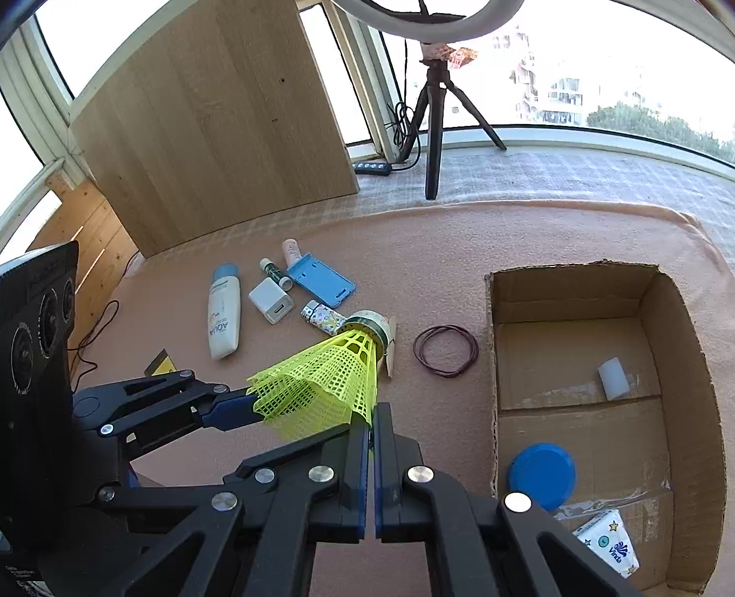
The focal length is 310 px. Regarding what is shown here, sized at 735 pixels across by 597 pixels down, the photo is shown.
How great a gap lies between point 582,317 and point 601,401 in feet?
0.250

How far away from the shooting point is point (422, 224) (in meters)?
0.366

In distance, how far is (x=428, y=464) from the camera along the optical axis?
0.663ft

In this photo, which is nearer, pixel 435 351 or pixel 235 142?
pixel 435 351

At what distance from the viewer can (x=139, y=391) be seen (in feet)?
0.406

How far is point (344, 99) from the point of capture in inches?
18.34

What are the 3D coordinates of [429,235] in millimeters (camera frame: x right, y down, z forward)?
(71, -74, 351)

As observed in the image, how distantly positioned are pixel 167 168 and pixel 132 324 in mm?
292

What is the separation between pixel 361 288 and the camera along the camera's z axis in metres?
0.329

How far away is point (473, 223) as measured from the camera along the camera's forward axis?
0.344 metres

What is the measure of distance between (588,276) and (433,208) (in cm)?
22.1

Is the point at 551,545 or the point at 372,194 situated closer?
the point at 551,545

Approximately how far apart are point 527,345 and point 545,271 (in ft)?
0.212

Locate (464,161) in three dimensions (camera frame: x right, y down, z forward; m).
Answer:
(0.152, -0.221, 0.445)

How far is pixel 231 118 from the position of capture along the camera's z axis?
1.261 ft

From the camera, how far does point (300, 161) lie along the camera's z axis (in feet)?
1.413

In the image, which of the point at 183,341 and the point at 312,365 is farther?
the point at 183,341
